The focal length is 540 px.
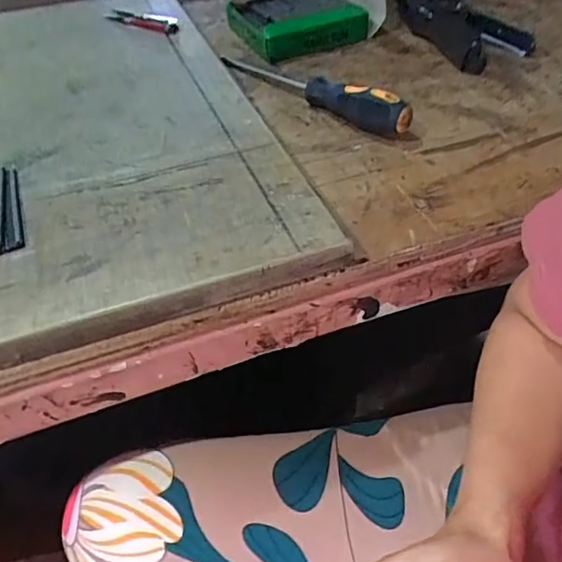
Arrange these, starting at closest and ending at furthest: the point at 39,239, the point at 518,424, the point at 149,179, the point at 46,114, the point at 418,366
the point at 518,424 → the point at 39,239 → the point at 149,179 → the point at 46,114 → the point at 418,366

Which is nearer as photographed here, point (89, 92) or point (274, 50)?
point (89, 92)

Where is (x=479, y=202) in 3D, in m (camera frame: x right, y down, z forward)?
(0.156, -0.061, 0.424)

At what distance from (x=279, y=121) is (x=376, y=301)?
0.213m

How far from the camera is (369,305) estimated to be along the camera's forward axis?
399 millimetres

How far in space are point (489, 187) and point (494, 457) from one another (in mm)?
230

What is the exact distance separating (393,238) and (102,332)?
208mm

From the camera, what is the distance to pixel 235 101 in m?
0.488

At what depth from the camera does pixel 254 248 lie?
1.145ft

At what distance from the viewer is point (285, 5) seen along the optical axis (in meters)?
0.689

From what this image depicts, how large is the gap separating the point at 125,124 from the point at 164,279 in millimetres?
190

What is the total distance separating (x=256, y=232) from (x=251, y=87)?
0.252m

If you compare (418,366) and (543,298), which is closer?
(543,298)

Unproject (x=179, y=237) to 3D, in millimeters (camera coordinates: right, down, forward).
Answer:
(-68, -29, 358)

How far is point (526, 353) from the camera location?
0.377 m

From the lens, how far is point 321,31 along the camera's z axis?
2.017 ft

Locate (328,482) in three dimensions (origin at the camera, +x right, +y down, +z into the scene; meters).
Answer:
(0.035, 0.150, 0.401)

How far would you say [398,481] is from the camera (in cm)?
39.9

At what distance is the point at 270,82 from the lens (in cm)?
55.7

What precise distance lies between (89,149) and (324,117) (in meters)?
0.213

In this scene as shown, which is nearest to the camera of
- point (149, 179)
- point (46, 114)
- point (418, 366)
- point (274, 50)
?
point (149, 179)

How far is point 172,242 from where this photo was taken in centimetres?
35.5

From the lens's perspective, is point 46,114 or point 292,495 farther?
point 46,114
